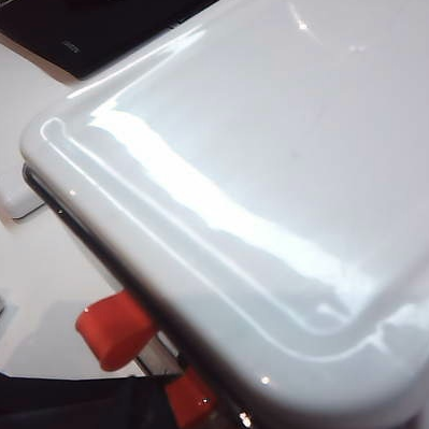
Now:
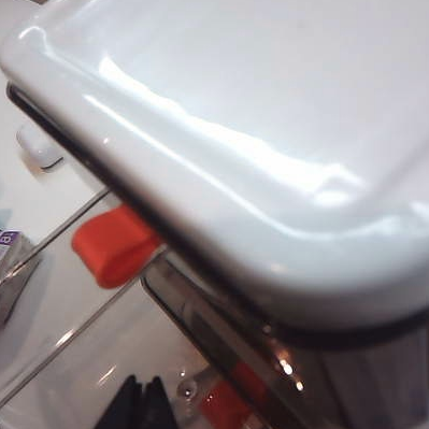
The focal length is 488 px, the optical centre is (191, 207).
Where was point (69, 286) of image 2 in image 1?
[30, 339]
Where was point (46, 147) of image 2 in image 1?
[20, 199]
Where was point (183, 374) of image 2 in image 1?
out of view
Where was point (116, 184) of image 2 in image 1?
moved
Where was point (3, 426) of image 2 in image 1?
out of view
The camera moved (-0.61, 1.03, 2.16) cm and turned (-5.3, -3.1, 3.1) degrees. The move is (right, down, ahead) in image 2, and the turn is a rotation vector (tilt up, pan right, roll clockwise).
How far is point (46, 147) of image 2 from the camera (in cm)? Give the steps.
In image 1: (20, 199)
Lens distortion: small
Without the rotation = (20, 199) rotated by (5.3, 3.1, -3.1) degrees = (47, 163)
Disparity in y = 163 − 147 = 16 px
Pixels from centre = 163 − 207 = -44 px
Depth = (focal length × move down − pixels from centre × move ahead) ÷ disparity = (488 × 1.03 − (-44) × 2.16) ÷ 16 = (502.64 − (-95.04)) ÷ 16 = 597.68 ÷ 16 = 37.4 cm
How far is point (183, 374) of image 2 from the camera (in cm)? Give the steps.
In image 1: out of view, so can't triangulate
Depth by eye ≈ 22.9 cm
